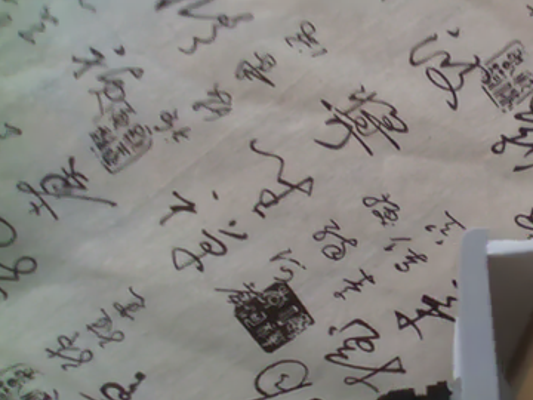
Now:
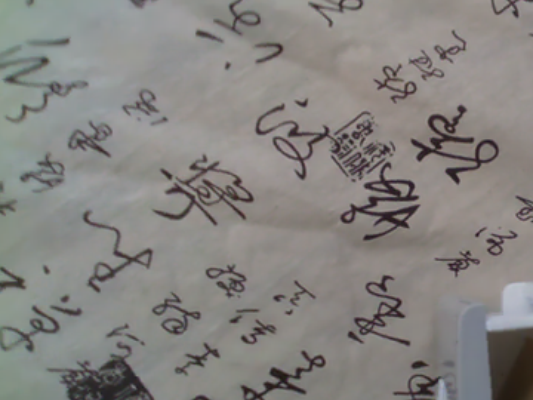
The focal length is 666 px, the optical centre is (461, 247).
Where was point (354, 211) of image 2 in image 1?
[505, 141]
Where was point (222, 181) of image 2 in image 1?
[379, 111]
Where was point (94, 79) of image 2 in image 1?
[258, 11]
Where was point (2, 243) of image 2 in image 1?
[176, 169]
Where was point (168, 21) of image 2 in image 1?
out of view
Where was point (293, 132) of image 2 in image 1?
[445, 63]
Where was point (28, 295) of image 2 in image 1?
[199, 219]
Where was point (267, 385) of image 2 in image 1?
[419, 312]
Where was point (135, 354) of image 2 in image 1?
[297, 278]
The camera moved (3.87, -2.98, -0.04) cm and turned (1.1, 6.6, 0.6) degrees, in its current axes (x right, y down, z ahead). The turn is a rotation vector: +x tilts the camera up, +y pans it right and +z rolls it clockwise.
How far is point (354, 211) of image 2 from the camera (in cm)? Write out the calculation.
In image 1: (505, 141)
Lens distortion: small
Corrected for the turn = (505, 141) rotated by (-1.1, -6.6, -0.6) degrees = (427, 154)
Disparity in x = 427 - 354 = 73 px
Pixels from centre = 427 - 461 = -34 px
Depth = (focal length * move right - pixels from centre * move ahead) / disparity = (666 * 3.87 - (-34) * (-0.04)) / 73 = (2577.42 - 1.36) / 73 = 2576.06 / 73 = 35.3 cm
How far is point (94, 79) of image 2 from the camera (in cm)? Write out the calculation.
In image 1: (258, 11)
Lens distortion: small
Corrected for the turn = (258, 11) rotated by (-1.1, -6.6, -0.6) degrees = (170, 18)
Disparity in x = 170 - 94 = 76 px
Pixels from centre = 170 - 461 = -291 px
Depth = (focal length * move right - pixels from centre * move ahead) / disparity = (666 * 3.87 - (-291) * (-0.04)) / 76 = (2577.42 - 11.64) / 76 = 2565.78 / 76 = 33.8 cm
